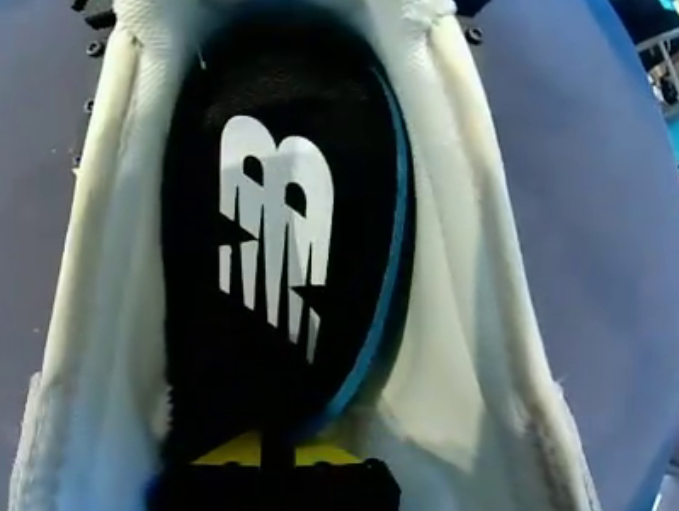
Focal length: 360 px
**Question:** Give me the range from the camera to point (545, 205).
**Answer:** about 15.7 cm

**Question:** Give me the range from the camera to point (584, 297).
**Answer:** about 15.7 cm

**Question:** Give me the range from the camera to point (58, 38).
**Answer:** about 12.6 cm

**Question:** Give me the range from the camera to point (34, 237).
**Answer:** about 11.5 cm

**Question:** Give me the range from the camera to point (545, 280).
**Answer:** about 15.2 cm

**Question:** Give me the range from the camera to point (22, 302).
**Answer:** about 11.1 cm

